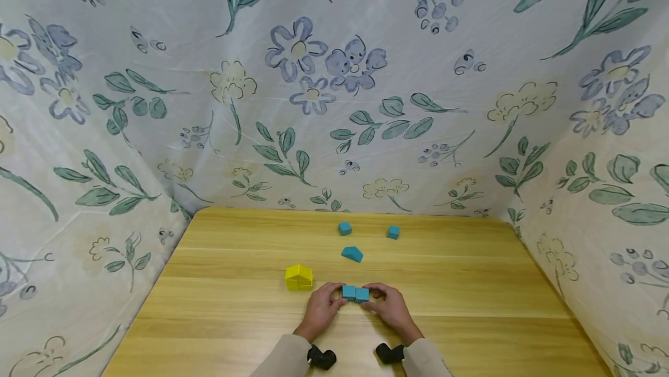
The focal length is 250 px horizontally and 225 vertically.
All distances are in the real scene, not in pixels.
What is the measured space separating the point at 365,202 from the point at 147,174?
1.929ft

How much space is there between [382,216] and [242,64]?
583 millimetres

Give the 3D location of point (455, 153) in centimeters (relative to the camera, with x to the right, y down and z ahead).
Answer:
(31.8, -9.6, 61.8)

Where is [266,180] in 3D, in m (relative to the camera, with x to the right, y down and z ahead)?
(-0.177, -0.025, 0.682)

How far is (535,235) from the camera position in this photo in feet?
2.118

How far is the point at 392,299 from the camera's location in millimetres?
520

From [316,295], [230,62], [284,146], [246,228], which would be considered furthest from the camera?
[246,228]

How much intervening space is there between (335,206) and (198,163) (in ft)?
1.354

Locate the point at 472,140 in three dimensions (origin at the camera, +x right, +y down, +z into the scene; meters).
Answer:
(0.341, -0.127, 0.589)

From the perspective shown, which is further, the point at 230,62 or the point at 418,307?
the point at 418,307

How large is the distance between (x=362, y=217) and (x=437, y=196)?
23.3 cm

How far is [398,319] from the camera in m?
0.486

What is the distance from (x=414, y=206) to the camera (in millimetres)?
774

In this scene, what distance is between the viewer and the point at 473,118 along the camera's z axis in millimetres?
549

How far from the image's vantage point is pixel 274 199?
74.7 centimetres

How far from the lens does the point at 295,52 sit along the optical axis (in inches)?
17.68

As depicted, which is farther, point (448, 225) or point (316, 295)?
point (448, 225)

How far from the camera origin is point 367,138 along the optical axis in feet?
1.929

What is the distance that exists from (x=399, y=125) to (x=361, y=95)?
12.1 cm

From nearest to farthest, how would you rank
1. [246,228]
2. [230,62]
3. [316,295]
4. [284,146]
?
1. [230,62]
2. [316,295]
3. [284,146]
4. [246,228]

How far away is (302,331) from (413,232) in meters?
0.431

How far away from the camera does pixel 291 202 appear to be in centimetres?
75.8

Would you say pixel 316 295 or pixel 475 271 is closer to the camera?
pixel 316 295
